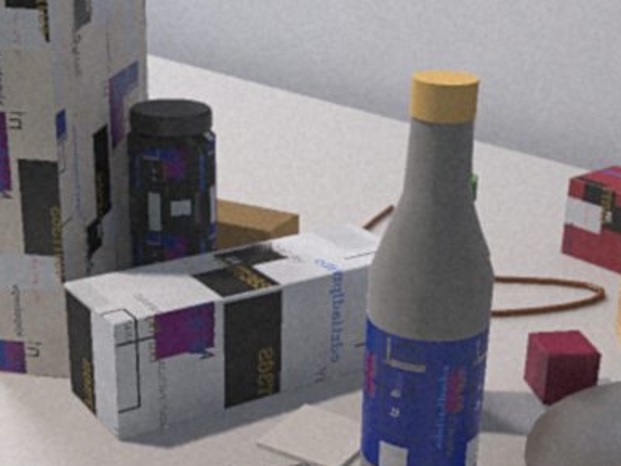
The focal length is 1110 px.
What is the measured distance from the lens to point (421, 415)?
52.4 centimetres

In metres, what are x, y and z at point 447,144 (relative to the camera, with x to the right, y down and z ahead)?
(0.061, -0.039, 0.494)

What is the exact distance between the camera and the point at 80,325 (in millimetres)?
659

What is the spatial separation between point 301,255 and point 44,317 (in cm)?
16.8

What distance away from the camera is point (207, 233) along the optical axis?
0.79 metres

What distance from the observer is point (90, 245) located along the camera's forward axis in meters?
0.73

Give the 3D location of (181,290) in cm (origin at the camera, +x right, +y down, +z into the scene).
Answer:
(-7.7, 3.4, 66.2)

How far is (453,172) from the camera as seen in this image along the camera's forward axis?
0.50 meters

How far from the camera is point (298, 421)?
2.165 ft

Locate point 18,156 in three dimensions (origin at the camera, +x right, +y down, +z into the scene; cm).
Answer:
(-17.3, -4.5, 66.5)

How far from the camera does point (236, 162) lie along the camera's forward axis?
3.857ft

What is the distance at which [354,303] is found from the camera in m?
0.71

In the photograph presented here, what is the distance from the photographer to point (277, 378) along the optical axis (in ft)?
2.28
